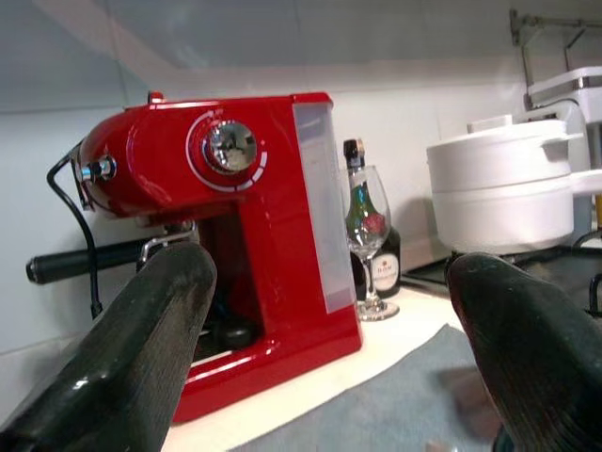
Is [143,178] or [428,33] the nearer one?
[143,178]

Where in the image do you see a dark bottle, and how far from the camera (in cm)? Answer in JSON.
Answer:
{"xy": [377, 253], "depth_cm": 56.5}

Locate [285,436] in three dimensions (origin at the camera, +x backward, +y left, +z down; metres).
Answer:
(-0.292, 0.014, 0.161)

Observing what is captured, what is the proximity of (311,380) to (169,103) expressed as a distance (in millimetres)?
294

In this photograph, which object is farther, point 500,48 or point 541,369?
point 500,48

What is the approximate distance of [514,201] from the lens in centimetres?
51.9

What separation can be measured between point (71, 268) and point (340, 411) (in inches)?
11.43

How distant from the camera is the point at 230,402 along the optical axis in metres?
0.36

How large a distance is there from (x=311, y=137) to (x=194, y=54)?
0.29 m

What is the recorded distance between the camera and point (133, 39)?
0.53 meters

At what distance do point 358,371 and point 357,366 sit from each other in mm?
11

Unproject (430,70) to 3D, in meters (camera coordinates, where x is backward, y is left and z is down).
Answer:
(-0.799, -0.266, -0.328)

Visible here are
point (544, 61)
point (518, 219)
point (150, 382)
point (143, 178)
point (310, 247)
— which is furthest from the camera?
point (544, 61)

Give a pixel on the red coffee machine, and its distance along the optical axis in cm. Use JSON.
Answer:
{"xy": [255, 236], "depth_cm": 37.4}

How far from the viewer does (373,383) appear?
1.140ft

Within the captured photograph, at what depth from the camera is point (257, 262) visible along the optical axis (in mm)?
377

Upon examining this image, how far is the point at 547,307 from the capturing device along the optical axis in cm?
6.6

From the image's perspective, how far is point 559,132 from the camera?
20.30 inches

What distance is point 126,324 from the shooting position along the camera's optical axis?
6.2 cm
